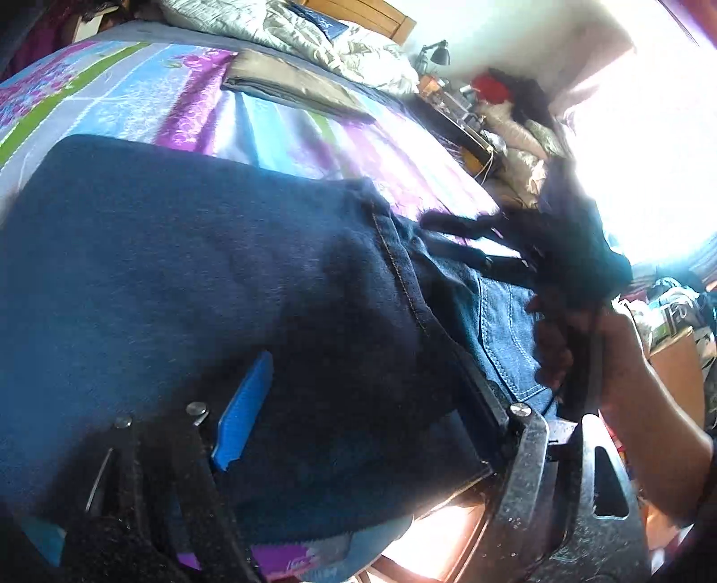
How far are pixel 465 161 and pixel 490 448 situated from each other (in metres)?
1.745

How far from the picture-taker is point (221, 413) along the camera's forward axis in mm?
72

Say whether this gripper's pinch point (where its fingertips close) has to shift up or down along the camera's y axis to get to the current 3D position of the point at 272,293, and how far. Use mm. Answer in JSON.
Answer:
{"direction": "up", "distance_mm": 30}

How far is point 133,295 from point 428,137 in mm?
1084

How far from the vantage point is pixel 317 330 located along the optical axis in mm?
164

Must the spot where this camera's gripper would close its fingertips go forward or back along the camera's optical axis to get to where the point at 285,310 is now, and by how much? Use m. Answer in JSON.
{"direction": "forward", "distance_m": 0.030}

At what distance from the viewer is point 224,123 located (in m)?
0.273

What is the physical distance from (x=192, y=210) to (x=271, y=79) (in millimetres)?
444

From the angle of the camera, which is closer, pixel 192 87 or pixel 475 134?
pixel 192 87

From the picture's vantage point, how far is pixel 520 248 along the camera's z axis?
6.27 inches

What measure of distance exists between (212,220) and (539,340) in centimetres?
25.7

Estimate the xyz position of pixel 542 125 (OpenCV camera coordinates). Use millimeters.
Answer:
(1301, -1102, 1325)

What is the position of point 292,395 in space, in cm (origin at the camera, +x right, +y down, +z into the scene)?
(-3.2, 5.7, 13.4)

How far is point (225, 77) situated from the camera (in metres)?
0.350

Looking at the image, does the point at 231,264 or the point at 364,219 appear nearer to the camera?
the point at 231,264

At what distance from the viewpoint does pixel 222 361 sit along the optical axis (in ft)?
0.408

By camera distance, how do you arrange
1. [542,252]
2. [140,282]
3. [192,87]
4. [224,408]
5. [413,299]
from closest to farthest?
1. [224,408]
2. [140,282]
3. [542,252]
4. [413,299]
5. [192,87]

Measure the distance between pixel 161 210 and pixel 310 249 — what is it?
111 mm

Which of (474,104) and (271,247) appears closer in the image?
(271,247)

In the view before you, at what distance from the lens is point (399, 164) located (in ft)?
1.693

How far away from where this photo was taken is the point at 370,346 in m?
0.176

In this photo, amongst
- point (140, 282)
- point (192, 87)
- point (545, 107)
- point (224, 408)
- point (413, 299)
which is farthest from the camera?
point (545, 107)

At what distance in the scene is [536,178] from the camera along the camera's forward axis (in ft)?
4.094

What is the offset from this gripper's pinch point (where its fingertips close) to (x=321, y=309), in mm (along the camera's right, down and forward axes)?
(-20, -20, 44)

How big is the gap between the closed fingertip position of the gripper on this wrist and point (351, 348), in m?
0.038

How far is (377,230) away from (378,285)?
66mm

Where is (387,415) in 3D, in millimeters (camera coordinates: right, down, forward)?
(20, 78, 152)
